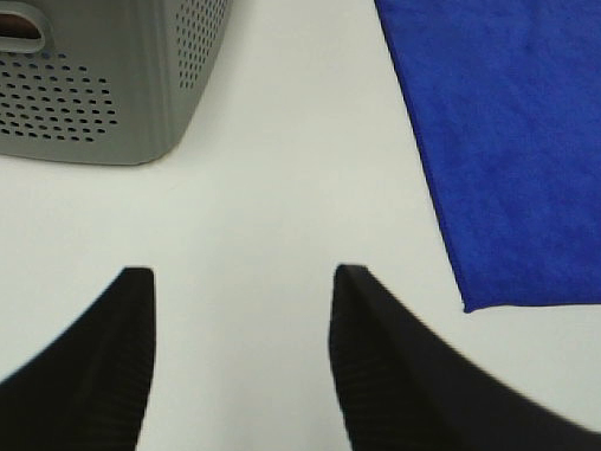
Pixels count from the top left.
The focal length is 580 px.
Input: need to line up on the basket at <129, 17>, how much each way
I need it in centimeters. Roughly is fine.
Output: Left by 6 cm, up by 3 cm.
Input: How far ahead of your fingertips is the basket at <129, 17>, counting only the way the gripper faces, in centimeters? Roughly is fine.
Output: Approximately 24 cm.
